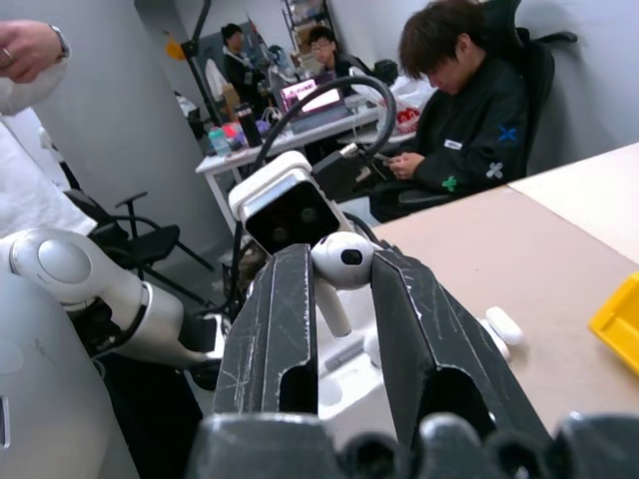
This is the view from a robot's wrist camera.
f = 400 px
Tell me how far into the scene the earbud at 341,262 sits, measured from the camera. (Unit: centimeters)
9.8
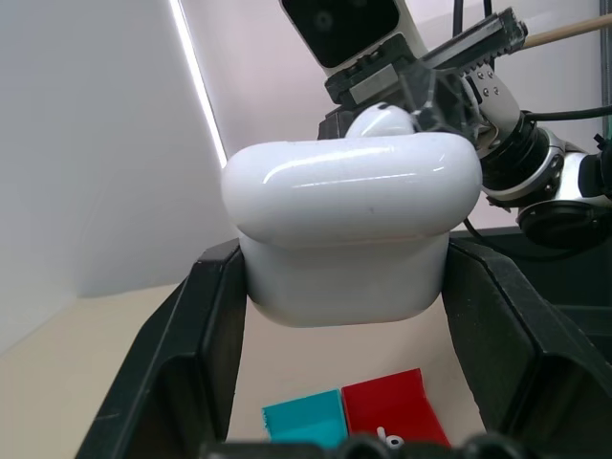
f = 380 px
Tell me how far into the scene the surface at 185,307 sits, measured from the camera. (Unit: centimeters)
6.8
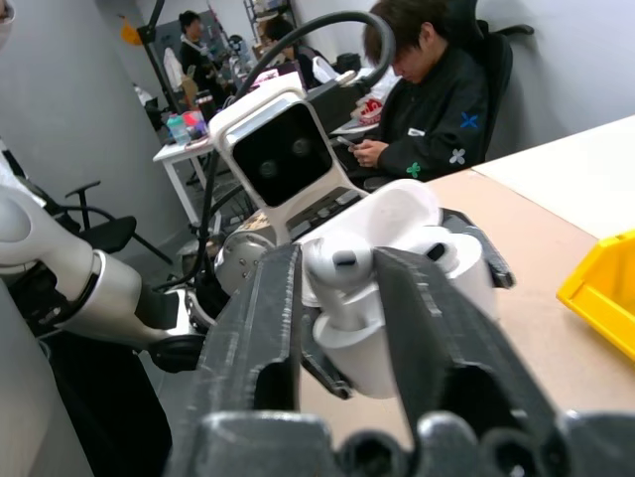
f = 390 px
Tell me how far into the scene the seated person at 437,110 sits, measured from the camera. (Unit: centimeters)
102.3
